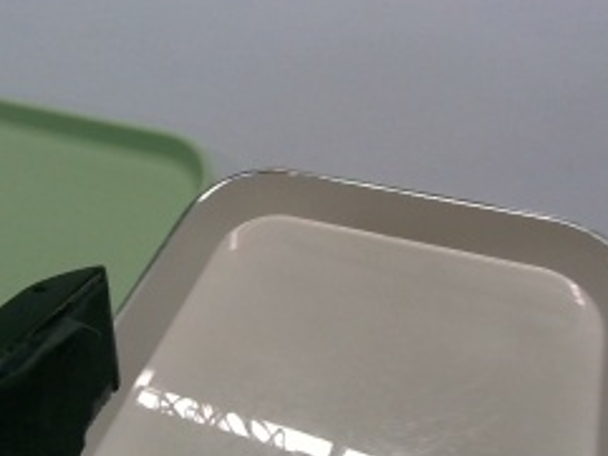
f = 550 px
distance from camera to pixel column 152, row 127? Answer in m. 0.264 meters.
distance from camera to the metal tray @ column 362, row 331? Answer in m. 0.177 meters.
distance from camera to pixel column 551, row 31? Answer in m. 0.275 meters.
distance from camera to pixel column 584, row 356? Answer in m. 0.161 meters.
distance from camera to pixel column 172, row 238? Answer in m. 0.190 meters.
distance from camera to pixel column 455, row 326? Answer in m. 0.173 meters.
